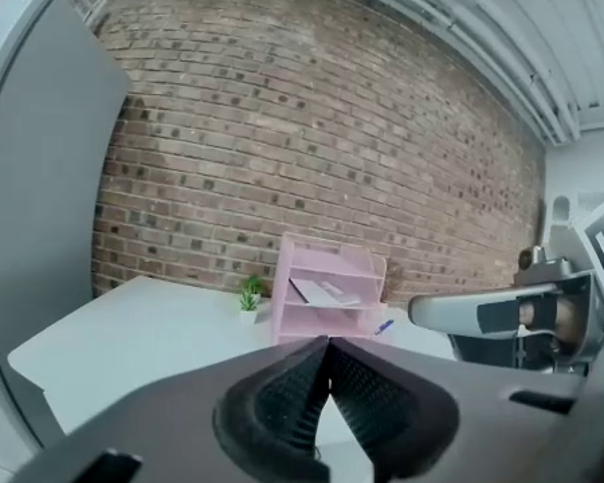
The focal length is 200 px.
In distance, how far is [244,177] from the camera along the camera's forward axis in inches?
29.26

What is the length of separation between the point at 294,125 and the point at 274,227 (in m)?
0.420

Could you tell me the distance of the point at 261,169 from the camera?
75.0 centimetres

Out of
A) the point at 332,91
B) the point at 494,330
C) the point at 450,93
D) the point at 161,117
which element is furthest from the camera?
the point at 450,93

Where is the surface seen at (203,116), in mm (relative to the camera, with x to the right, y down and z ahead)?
(-389, -480, 677)

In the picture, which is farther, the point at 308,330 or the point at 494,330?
the point at 308,330

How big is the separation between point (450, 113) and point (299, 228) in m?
1.124

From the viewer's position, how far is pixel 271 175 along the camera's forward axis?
761 mm

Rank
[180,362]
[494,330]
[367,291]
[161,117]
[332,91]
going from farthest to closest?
[332,91], [161,117], [367,291], [180,362], [494,330]

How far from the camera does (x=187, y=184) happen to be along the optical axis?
27.71 inches

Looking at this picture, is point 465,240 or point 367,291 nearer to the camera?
point 367,291

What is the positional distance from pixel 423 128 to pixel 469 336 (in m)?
1.131

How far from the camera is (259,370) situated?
70mm

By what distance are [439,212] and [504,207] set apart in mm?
779

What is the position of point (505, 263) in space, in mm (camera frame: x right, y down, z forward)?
(1631, 186, 1170)

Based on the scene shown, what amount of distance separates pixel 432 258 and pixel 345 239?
552 millimetres

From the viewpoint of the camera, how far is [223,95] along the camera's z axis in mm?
679

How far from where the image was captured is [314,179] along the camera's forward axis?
0.795 metres

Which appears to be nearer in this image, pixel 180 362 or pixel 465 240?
pixel 180 362

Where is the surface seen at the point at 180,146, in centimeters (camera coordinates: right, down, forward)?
(-46.7, -35.5, 67.8)

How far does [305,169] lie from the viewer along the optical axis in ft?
2.569

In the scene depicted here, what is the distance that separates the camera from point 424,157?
88.4 cm

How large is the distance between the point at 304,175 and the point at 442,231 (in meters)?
0.817
